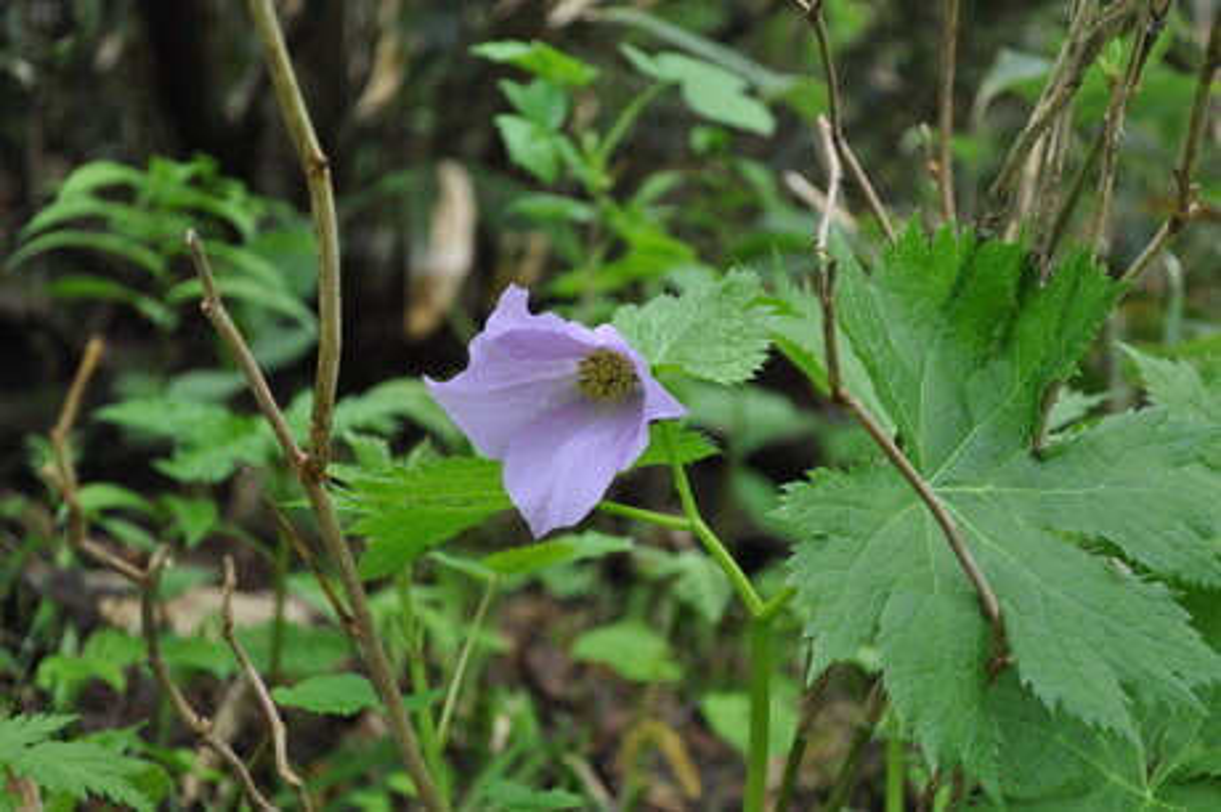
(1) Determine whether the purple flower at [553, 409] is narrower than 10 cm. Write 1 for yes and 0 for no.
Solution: 1
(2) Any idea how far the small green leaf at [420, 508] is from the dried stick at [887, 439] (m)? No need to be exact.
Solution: 0.15 m
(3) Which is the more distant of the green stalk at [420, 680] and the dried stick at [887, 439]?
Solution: The green stalk
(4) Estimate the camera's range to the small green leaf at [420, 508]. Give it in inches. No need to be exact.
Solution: 24 in
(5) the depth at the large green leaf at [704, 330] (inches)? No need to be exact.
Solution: 23 in
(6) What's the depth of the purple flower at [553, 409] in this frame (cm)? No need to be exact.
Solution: 62 cm
